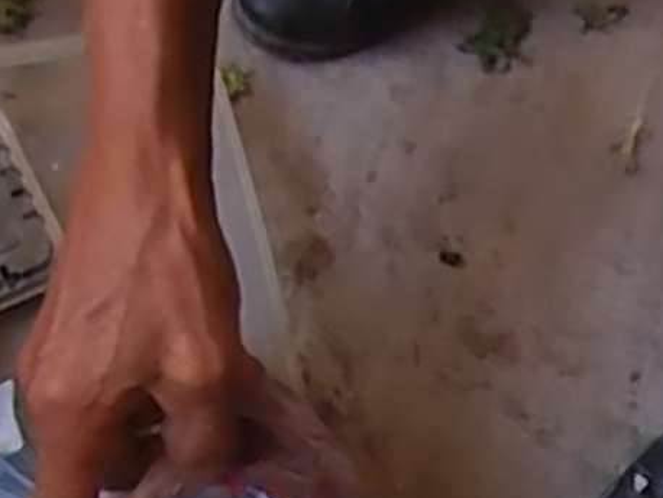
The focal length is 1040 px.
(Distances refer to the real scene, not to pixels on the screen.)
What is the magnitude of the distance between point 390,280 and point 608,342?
11.5 cm

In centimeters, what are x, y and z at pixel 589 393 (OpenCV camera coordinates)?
(12.9, 7.3, 53.8)

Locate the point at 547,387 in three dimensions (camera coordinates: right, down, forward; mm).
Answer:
(108, 71, 537)

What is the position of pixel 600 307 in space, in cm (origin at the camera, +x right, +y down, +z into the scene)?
(13.8, 3.2, 56.0)

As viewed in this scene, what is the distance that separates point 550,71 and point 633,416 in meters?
0.205

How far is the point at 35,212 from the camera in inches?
19.58

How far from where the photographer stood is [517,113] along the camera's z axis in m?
0.609

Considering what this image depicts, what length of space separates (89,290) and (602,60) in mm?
401

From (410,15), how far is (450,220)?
5.09 inches

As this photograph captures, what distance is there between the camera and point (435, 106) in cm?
60.8

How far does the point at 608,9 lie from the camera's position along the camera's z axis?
2.123 ft

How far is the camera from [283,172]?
56.8cm

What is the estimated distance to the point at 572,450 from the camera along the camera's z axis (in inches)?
20.59

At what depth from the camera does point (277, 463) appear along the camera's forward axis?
0.381 metres

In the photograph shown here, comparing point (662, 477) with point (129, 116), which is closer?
point (129, 116)

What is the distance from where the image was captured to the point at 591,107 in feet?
2.015

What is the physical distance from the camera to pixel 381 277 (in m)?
0.552

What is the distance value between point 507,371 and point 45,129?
0.899 ft

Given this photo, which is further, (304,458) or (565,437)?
(565,437)

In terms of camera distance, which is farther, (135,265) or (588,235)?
(588,235)

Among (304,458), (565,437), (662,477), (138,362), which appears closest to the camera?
(138,362)

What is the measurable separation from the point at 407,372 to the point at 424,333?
23 millimetres

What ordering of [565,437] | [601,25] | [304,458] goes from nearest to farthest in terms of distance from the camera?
[304,458] → [565,437] → [601,25]
